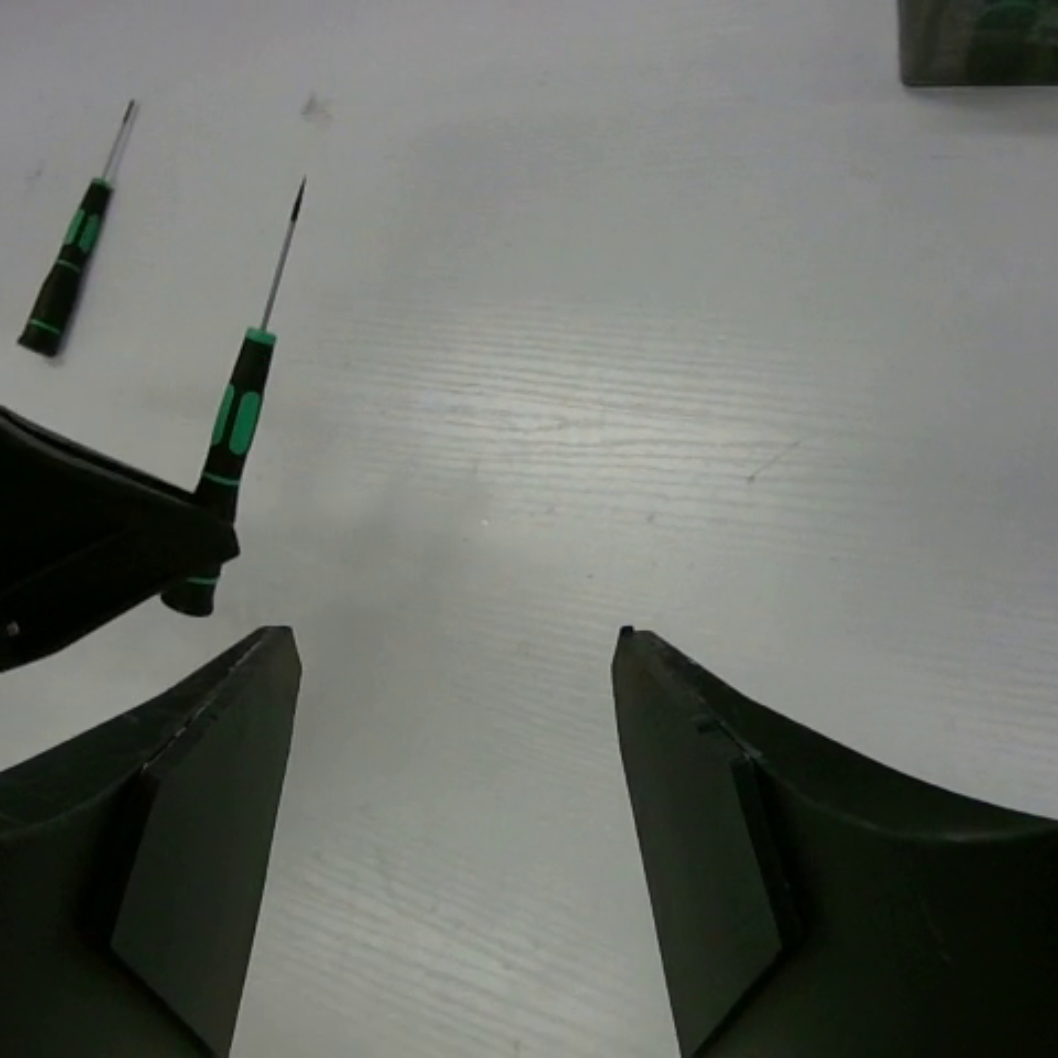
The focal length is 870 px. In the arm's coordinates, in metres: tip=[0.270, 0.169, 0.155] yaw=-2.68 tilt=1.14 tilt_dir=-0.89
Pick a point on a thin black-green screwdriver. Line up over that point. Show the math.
Thin black-green screwdriver: at (49, 320)
Going straight down, the gripper lands at: (664, 686)
Error right in the picture ≈ -0.301 m
Error up in the picture ≈ 0.192 m
Picture right, in the arm's axes = (cos(yaw), sin(yaw)) = (cos(-2.68), sin(-2.68)) = (-0.895, -0.445)
Picture up, in the arm's axes = (-sin(yaw), cos(yaw)) = (0.445, -0.895)
Move = error right * picture right + error up * picture up = -0.301 * (-0.895, -0.445) + 0.192 * (0.445, -0.895) = (0.355, -0.038) m
New position = tip + move = (0.270, 0.169) + (0.355, -0.038) = (0.625, 0.131) m
Length of the move = sqrt(0.355^2 + (-0.038)^2) = 0.357 m
Already lined up (within 0.02 m)? 0.357 >= 0.02, so no
